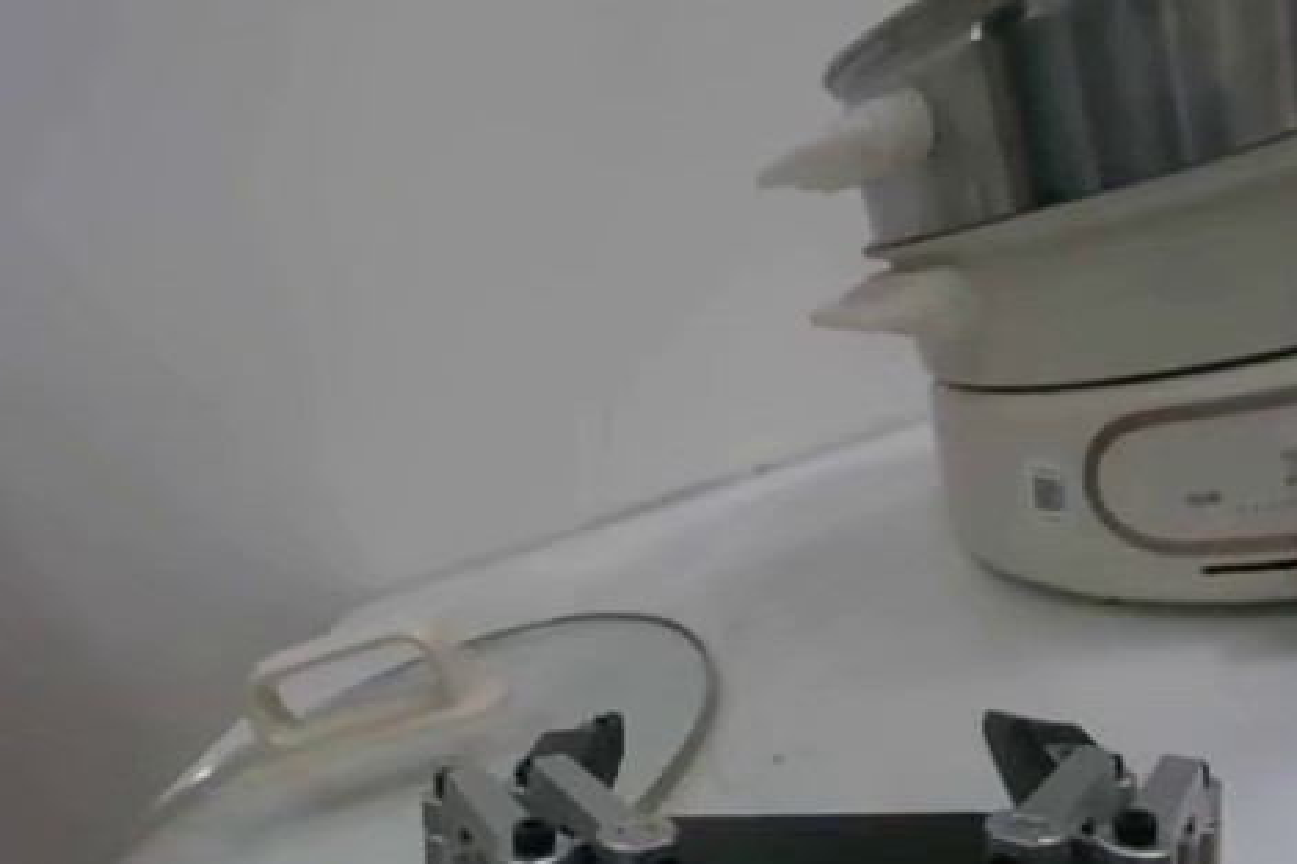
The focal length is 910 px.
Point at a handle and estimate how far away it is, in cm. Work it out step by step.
Location: (282, 724)
Edges: (362, 631), (379, 732)
Size in pixels = sqrt((379 - 362)**2 + (732 - 631)**2) = 102 px
True size ~ 4.4 cm
Distance = focal length * true size / size in pixels = 910 * 4.4 / 102 = 39.3 cm
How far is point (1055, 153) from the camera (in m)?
0.27
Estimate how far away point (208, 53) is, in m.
0.60
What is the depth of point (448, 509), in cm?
70.7
